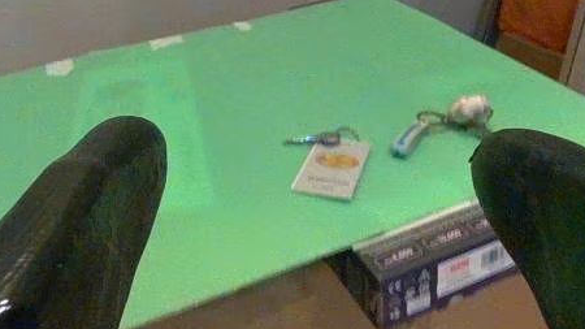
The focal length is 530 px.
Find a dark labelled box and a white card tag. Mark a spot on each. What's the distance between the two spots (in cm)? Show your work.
Dark labelled box: pixel (406, 272), depth ≈ 36.5 cm
White card tag: pixel (330, 173), depth ≈ 45.6 cm
Gap in the image plane ≈ 7.2 cm
Depth gap = 45.6 - 36.5 = 9.1 cm
Total distance = sqrt(gap in the image plane^2 + depth gap^2) = sqrt(7.2^2 + 9.1^2) = 11.6 cm
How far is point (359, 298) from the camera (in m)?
0.393
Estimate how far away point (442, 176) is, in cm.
45.1
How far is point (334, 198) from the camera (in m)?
0.430
